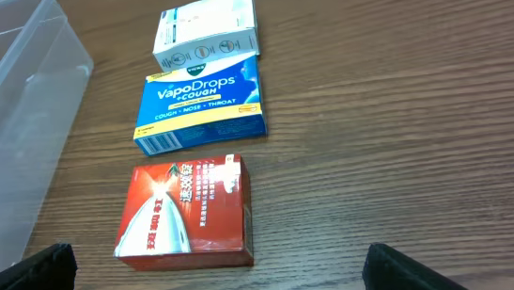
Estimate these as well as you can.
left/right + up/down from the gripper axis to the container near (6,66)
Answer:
Move the gripper 175 mm left and 30 mm up.
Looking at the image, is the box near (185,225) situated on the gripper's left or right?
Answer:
That's left.
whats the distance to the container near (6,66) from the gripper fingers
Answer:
Around 255 mm, I'd say.
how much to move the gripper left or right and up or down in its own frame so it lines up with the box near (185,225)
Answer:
The sideways and vertical offset from the gripper's axis to the box near (185,225) is 20 mm left and 55 mm down.
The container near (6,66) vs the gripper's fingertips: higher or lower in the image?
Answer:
The container near (6,66) is higher in the image.
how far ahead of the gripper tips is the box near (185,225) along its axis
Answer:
87 mm forward.
